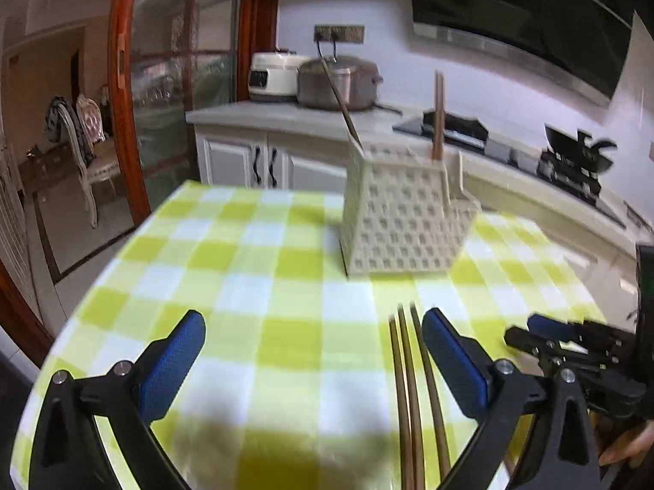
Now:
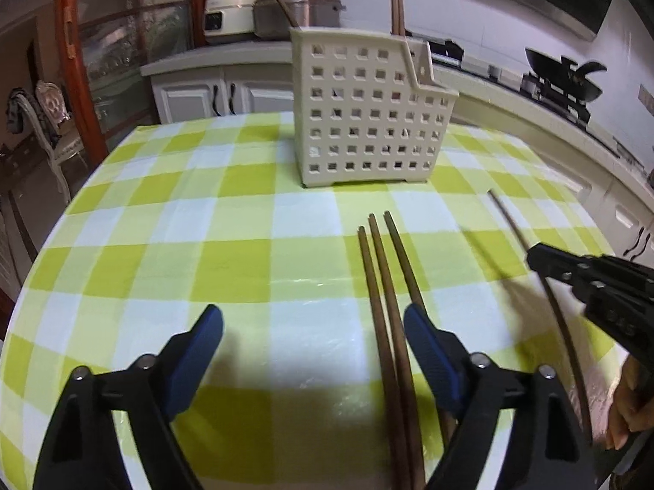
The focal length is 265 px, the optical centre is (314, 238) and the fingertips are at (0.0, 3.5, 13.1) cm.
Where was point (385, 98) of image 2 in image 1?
[422, 212]
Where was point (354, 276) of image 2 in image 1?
[385, 356]
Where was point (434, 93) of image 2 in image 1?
[461, 208]
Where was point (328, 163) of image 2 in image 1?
[370, 259]
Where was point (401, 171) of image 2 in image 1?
[427, 270]
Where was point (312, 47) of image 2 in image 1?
[372, 169]
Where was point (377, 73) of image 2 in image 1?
[419, 192]
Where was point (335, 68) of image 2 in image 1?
[386, 188]
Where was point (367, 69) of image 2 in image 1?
[411, 189]
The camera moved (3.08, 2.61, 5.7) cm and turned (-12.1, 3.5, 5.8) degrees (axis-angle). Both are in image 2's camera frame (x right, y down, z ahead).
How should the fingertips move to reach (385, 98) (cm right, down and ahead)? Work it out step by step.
Match in image 1: (422, 212)
Lens distortion: too large to triangulate
Depth ≈ 19.1 cm
Right of the camera ≈ 5.9 cm
Down from the camera ≈ -11.6 cm
From the fingertips = (right, down, depth) − fingertips = (5.9, -11.6, 19.1) − (0.0, 3.5, 13.1) = (5.9, -15.1, 6.0) cm
Between the fingers? no
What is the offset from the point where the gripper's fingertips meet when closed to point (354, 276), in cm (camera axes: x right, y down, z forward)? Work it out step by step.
Match in image 1: (385, 356)
Lens distortion: too large to triangulate
Depth ≈ 18.4 cm
Right of the camera = (x − centre x) × depth / focal length = (354 − 314) × 18.4 / 265 = 2.8 cm
Down from the camera = (y − centre y) × depth / focal length = (276 − 238) × 18.4 / 265 = 2.6 cm
From the fingertips = (right, down, depth) − fingertips = (2.8, 2.6, 18.4) − (0.0, 3.5, 13.1) = (2.8, -0.9, 5.3) cm
Between the fingers? no
